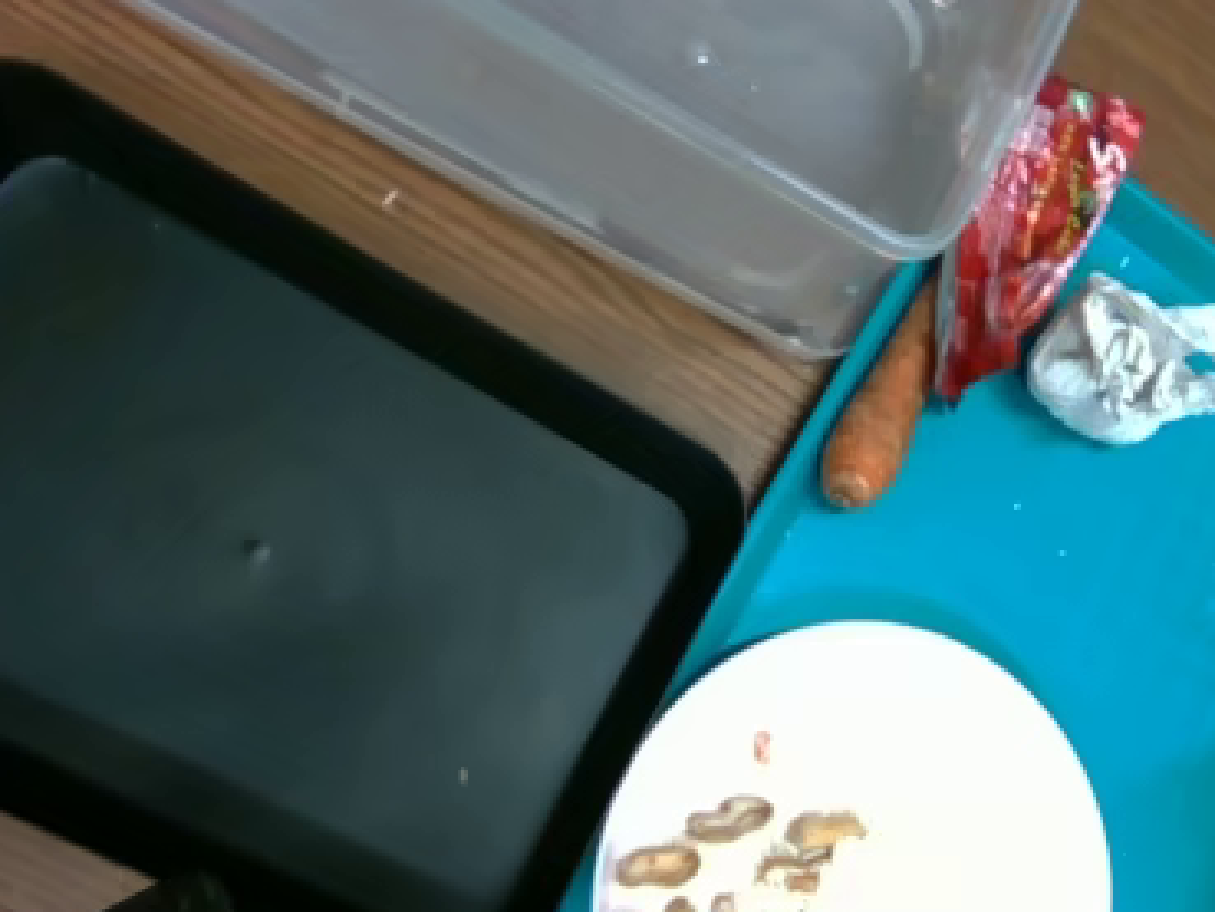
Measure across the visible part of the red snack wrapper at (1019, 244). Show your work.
True size ≈ 13.0 cm
Endpoints: (936, 390), (1103, 99)
Size in the image = sqrt((1103 - 936)^2 + (390 - 99)^2) = 336 px
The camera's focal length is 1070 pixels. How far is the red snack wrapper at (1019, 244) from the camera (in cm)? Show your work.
Depth = focal length * true size / size in the image = 1070 * 13.0 / 336 = 41.4 cm
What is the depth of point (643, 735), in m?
0.354
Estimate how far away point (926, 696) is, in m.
0.384
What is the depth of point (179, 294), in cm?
34.4
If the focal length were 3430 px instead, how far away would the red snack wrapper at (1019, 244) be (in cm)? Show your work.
Depth = focal length * true size / size in the image = 3430 * 13.0 / 336 = 132.7 cm
